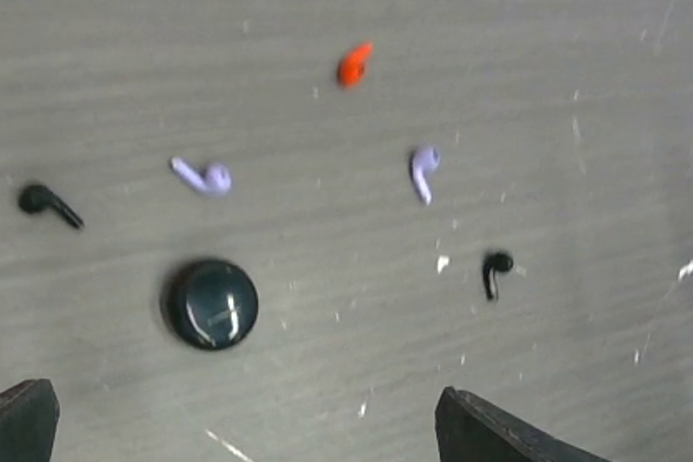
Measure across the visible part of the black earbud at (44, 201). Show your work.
Real size ≈ 2.5 cm
Endpoints: (21, 194), (73, 211)
Size in pixels = √((73 − 21)² + (211 − 194)²) = 55 px
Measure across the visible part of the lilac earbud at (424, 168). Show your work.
Real size ≈ 3.3 cm
Endpoints: (424, 147), (424, 202)
Size in pixels = 202 − 147 = 55 px
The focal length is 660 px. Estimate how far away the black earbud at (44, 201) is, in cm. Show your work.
Depth = focal length × real size ÷ size in pixels = 660 × 2.5 ÷ 55 = 30.0 cm
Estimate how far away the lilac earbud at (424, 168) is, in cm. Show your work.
Depth = focal length × real size ÷ size in pixels = 660 × 3.3 ÷ 55 = 39.6 cm
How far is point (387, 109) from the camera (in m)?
0.399
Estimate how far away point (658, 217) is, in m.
0.487
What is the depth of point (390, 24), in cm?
40.1
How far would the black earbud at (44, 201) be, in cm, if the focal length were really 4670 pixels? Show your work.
Depth = focal length × real size ÷ size in pixels = 4670 × 2.5 ÷ 55 = 212.3 cm
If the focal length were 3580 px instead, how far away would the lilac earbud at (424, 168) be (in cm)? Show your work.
Depth = focal length × real size ÷ size in pixels = 3580 × 3.3 ÷ 55 = 214.8 cm
